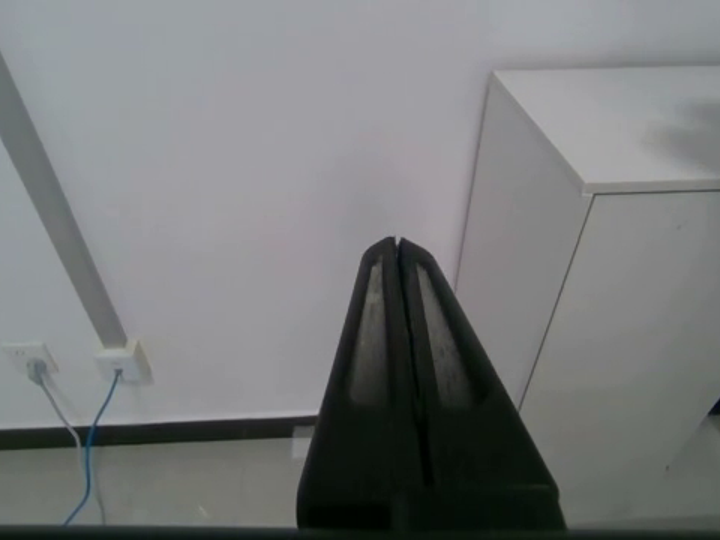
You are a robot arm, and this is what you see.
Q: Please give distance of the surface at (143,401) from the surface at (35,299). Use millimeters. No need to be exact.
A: 235
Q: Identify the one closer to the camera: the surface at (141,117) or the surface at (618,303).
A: surface at (618,303)
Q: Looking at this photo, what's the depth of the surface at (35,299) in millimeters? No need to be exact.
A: 622
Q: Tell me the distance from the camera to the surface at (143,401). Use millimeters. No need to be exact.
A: 765
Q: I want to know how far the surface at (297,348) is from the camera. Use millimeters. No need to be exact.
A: 720
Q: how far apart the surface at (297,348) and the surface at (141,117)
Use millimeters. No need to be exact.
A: 376
